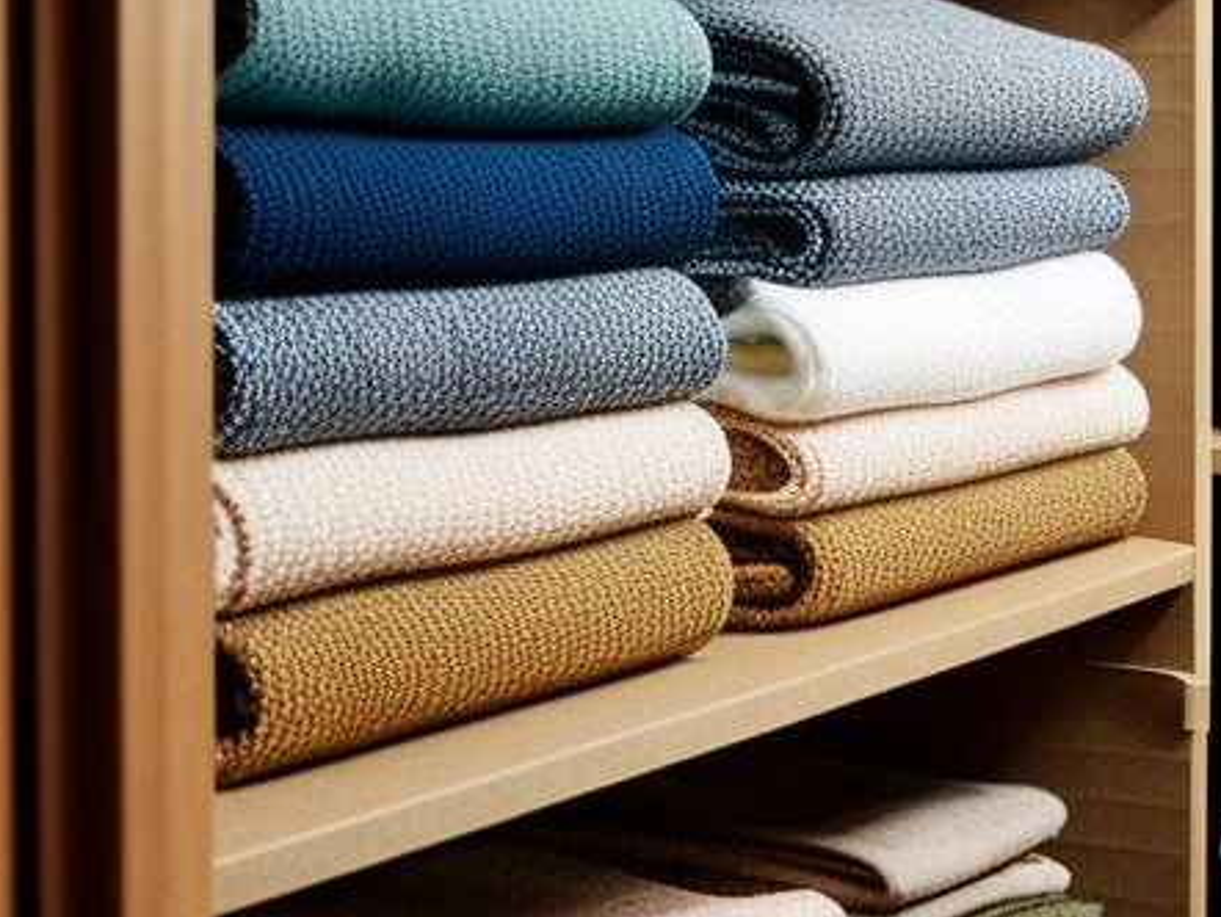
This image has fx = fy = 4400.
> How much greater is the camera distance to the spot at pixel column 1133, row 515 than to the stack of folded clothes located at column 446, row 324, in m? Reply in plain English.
Roughly 0.55 m farther from the camera.
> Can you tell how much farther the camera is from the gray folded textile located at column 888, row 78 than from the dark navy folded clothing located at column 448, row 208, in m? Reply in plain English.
Around 0.29 m deeper.
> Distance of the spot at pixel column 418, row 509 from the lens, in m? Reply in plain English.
I'd say 1.91 m.
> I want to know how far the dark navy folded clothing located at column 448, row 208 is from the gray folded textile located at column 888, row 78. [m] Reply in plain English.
They're about 0.35 m apart.
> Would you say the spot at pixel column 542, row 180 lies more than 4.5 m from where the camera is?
no
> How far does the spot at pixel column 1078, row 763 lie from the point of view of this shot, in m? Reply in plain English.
Close to 2.53 m.
